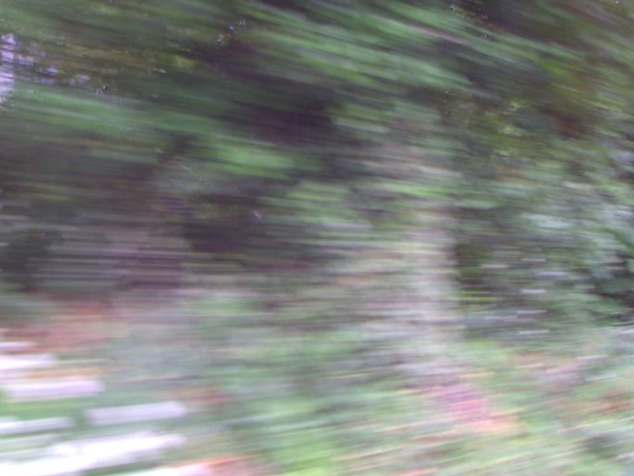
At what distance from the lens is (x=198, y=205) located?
6231 mm

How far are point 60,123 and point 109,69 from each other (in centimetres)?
89

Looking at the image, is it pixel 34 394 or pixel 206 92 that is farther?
pixel 206 92

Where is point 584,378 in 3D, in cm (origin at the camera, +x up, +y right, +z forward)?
(-79, 152, 556)

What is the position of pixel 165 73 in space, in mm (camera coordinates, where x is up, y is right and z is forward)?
(799, -767, 4561)

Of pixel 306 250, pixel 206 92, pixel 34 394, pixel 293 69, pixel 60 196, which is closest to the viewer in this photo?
pixel 34 394

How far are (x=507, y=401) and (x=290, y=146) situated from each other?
2.05 meters

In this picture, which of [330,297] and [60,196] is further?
[60,196]

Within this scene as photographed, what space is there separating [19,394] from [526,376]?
3.54 meters

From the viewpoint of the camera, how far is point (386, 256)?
188 inches

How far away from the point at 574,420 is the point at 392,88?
7.21 ft

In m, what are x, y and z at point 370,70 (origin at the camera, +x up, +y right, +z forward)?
(0.73, 0.23, 4.25)

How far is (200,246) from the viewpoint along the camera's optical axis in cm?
632

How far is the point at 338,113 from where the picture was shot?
176 inches

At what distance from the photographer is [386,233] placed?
4775 mm

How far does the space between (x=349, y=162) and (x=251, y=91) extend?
2.05ft

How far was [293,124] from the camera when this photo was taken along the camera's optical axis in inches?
194

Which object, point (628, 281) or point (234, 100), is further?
point (628, 281)

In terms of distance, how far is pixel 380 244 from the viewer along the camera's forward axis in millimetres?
4802

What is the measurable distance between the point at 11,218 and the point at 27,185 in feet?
0.67

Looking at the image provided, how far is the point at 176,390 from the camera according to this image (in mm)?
4294

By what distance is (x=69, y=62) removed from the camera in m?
4.52

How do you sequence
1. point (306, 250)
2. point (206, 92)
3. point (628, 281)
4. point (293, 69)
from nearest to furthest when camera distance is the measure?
point (293, 69), point (206, 92), point (306, 250), point (628, 281)
